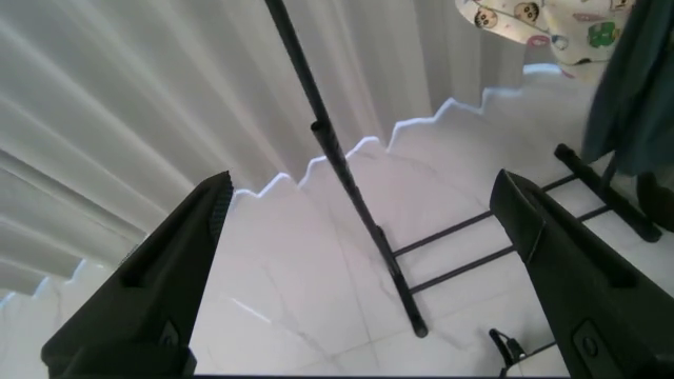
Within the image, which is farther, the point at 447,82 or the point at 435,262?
the point at 447,82

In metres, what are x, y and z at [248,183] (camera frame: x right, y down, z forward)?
(-0.382, -0.038, 1.493)

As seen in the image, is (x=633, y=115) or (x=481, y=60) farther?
(x=481, y=60)

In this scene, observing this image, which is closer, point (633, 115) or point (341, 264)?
point (633, 115)

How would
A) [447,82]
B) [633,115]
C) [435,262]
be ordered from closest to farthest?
[633,115], [435,262], [447,82]

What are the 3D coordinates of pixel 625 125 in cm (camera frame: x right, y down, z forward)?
(50.8, -11.8, 59.2)

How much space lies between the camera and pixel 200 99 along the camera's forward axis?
1151mm

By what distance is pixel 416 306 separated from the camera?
3.452 feet

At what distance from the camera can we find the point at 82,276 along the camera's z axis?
155.5cm

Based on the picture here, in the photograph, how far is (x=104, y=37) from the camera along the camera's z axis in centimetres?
92.4

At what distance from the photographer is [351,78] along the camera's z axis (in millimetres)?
1240

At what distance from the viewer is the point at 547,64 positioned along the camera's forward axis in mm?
1398

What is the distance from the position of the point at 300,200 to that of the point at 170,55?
2.349ft

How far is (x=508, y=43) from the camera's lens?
1261mm

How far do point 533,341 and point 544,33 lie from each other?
783 millimetres

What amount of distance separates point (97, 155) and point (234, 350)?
818 millimetres

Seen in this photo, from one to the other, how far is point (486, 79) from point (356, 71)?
549 mm

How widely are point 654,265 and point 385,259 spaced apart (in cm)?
74.1

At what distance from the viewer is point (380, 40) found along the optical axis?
3.844 feet

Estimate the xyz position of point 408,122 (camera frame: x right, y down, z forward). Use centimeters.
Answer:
(31.6, -30.4, 148.6)

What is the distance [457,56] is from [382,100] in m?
0.318

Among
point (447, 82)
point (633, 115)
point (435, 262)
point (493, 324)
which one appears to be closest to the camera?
point (633, 115)

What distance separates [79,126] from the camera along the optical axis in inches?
42.08
